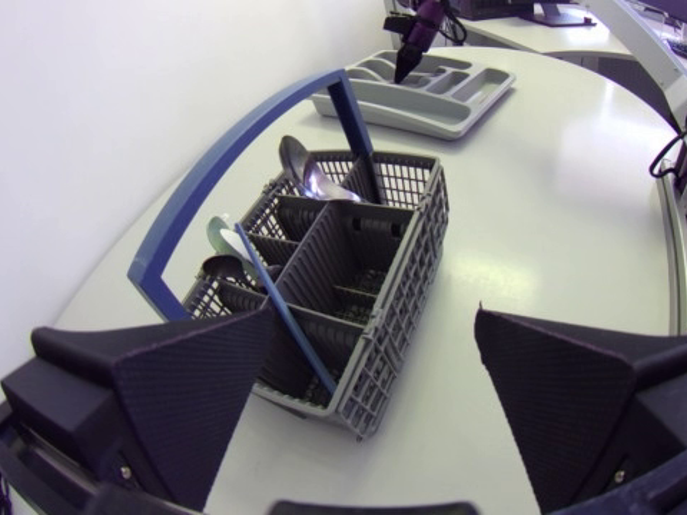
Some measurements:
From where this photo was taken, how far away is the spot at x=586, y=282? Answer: 0.262 m
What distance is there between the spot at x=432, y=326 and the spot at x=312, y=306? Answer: 0.115 m
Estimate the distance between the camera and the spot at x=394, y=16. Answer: 0.491 m
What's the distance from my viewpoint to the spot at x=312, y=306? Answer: 0.262 m
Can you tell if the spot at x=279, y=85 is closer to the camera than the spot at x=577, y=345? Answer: no
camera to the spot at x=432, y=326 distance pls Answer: 0.291 m
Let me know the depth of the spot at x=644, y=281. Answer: 0.232 m
